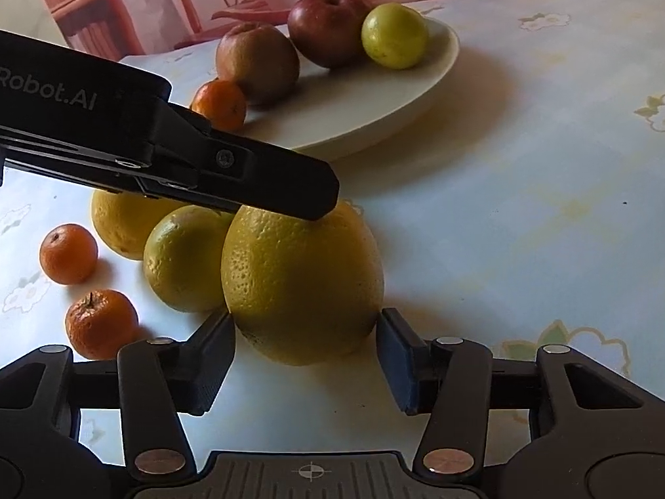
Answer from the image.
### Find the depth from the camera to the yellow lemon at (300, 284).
129 mm.

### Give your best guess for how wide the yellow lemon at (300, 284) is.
47 mm.

